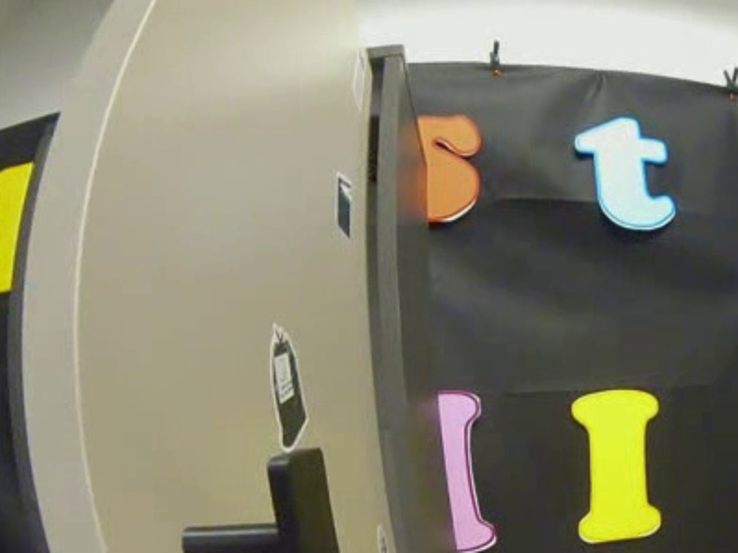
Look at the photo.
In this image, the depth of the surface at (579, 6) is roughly 49.8 in.
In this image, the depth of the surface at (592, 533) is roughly 36.6 in.
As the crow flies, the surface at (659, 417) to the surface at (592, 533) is 11.2 in.
